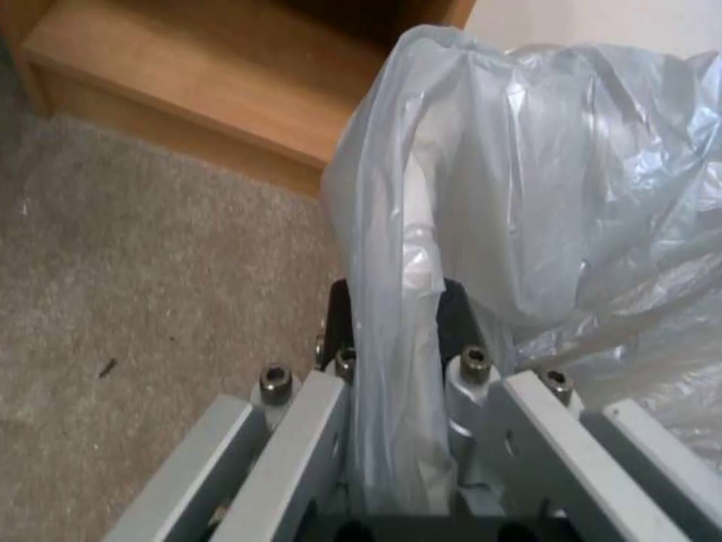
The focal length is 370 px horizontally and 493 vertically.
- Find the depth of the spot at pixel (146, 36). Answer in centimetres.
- Its depth is about 39.2 cm.
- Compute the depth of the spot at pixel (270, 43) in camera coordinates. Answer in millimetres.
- Roughly 451 mm from the viewpoint.
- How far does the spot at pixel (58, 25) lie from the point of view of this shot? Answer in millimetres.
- Its depth is about 361 mm.
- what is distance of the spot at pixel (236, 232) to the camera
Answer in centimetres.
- Roughly 41.1 cm.
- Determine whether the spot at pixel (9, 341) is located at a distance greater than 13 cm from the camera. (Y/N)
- Y
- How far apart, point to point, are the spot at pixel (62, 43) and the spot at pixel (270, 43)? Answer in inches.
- It comes to 8.2 in.
